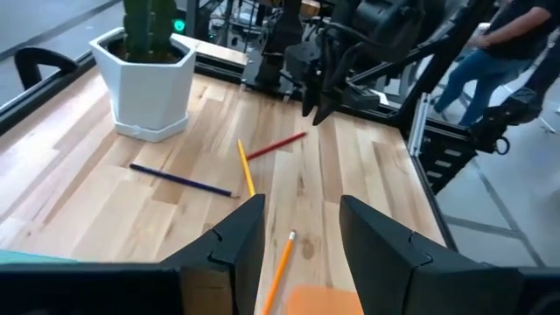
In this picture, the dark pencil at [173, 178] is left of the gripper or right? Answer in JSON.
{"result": "left"}
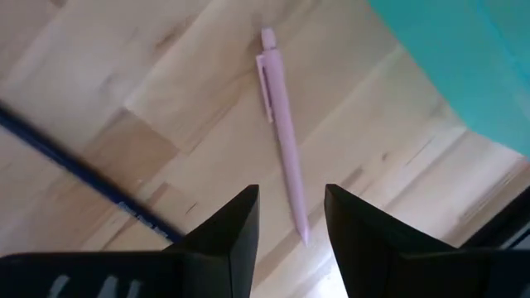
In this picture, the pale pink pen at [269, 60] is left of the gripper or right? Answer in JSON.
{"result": "left"}
